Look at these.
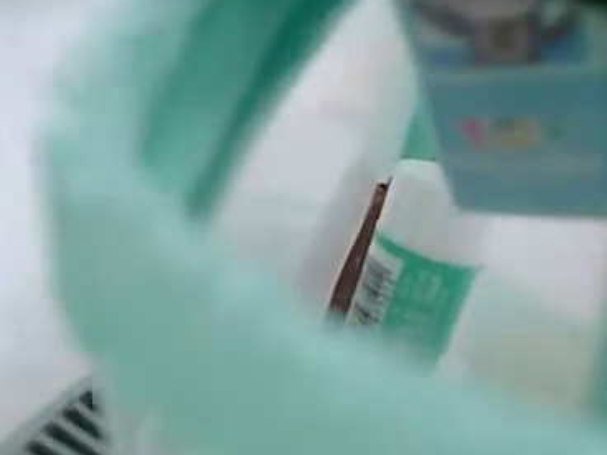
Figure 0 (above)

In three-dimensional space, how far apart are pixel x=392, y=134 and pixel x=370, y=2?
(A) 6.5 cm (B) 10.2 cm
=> B
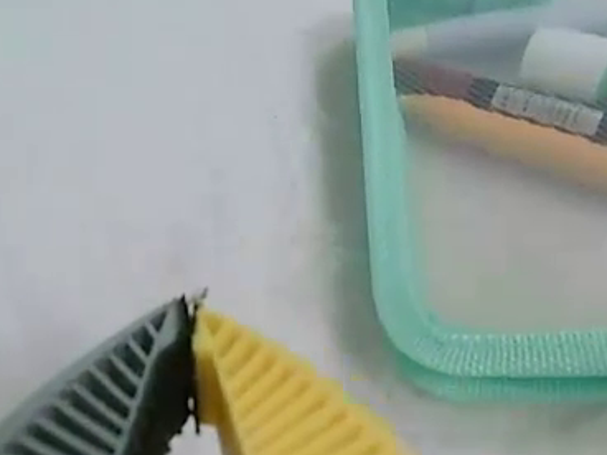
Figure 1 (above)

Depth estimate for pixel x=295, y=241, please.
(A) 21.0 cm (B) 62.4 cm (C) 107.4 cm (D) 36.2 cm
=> A
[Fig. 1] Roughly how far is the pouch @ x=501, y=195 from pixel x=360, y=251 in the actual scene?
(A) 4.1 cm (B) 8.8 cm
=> A
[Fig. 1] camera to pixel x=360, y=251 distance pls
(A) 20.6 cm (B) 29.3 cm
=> A
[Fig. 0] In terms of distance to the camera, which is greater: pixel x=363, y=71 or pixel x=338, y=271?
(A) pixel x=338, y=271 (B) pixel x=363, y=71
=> B
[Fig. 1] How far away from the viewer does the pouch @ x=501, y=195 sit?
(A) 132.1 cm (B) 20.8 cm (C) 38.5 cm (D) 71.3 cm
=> B
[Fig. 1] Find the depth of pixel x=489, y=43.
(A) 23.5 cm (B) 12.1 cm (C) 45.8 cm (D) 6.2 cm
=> A
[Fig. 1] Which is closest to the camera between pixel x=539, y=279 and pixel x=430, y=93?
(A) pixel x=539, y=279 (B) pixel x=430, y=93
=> A
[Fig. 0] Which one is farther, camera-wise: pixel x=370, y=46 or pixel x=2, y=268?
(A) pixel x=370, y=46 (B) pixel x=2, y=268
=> A
